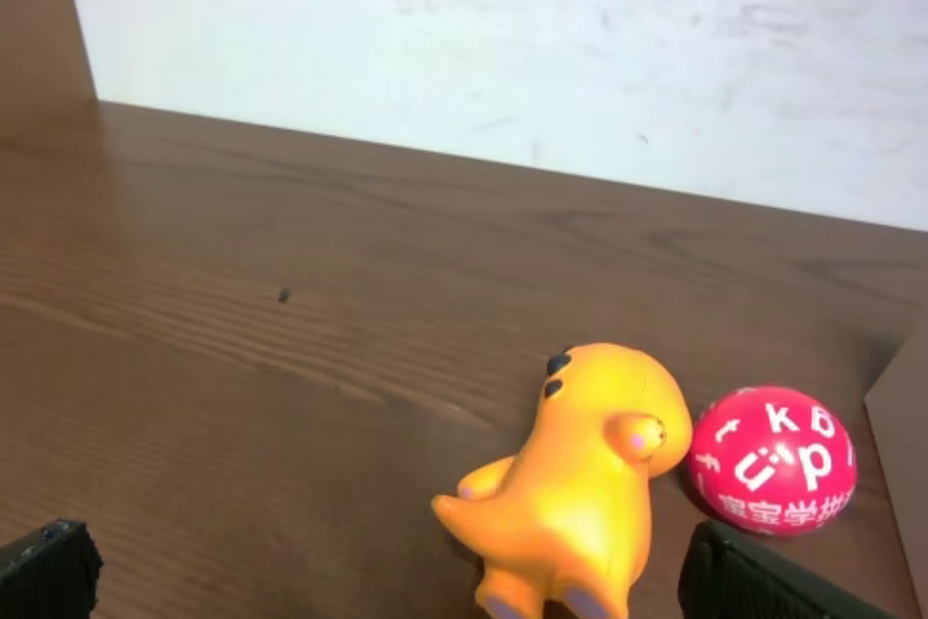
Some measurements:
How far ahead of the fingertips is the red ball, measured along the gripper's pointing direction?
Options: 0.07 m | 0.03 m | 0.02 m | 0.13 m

0.13 m

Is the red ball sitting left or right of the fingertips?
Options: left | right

right

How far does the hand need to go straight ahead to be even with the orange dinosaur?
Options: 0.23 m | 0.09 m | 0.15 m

0.09 m

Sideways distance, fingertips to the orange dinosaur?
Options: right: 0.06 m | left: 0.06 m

right: 0.06 m

